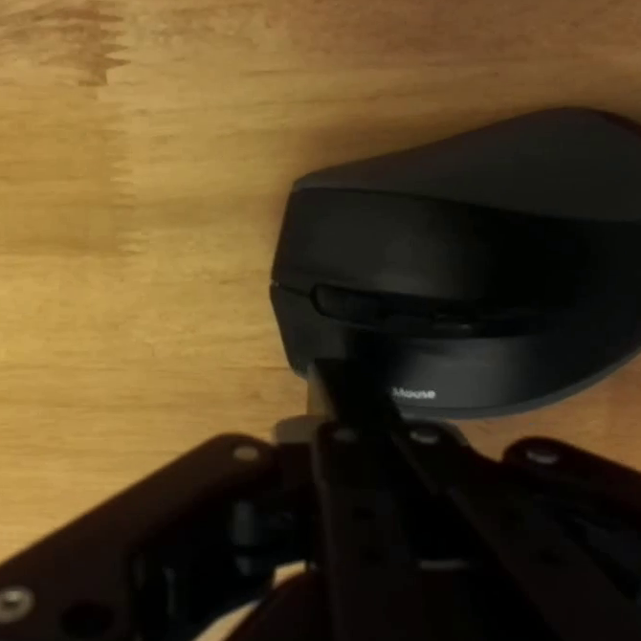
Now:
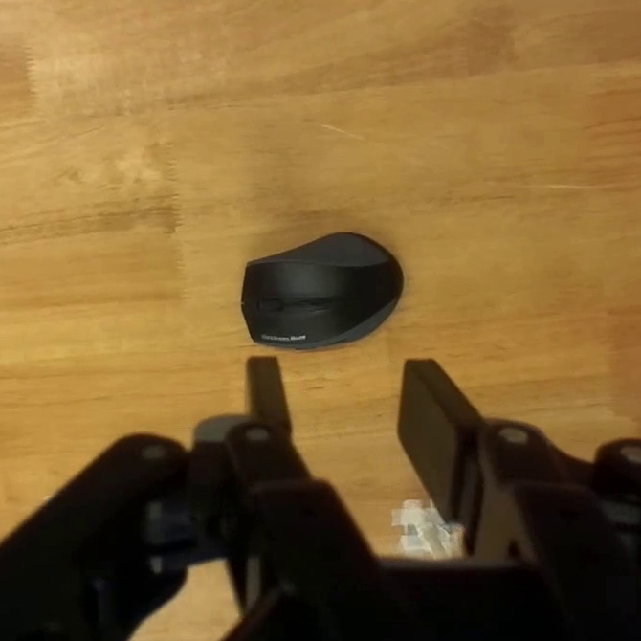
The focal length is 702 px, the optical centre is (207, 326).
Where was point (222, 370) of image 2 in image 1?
[221, 413]
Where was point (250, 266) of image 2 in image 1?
[300, 189]
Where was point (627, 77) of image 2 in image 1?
out of view
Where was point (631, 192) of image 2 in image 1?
out of view
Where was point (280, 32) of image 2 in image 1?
out of view
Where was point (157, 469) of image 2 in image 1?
on the gripper
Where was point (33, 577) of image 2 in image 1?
on the gripper
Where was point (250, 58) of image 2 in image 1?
out of view
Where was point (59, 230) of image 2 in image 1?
out of view
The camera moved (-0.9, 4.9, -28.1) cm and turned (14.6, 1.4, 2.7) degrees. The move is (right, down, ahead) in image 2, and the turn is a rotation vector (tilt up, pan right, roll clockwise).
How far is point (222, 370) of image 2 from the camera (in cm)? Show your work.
Same point in image 1: (221, 413)
Lens distortion: small
With the camera's turn undone = (221, 413) rotated by (-14.6, -1.4, -2.7) degrees = (213, 604)
Parallax in y = 604 - 370 = 234 px
Pixels from centre = 604 - 326 = 278 px
Depth = (focal length * move down - pixels from centre * move ahead) / parallax = (702 * 4.9 - 278 * (-28.1)) / 234 = (3439.8 - (-7811.8)) / 234 = 11251.6 / 234 = 48.1 cm
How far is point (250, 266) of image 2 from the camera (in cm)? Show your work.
Same point in image 1: (300, 189)
Lens distortion: small
With the camera's turn undone = (300, 189) rotated by (-14.6, -1.4, -2.7) degrees = (279, 366)
Parallax in y = 366 - 266 = 100 px
Pixels from centre = 366 - 326 = 40 px
Depth = (focal length * move down - pixels from centre * move ahead) / parallax = (702 * 4.9 - 40 * (-28.1)) / 100 = (3439.8 - (-1124)) / 100 = 4563.8 / 100 = 45.6 cm
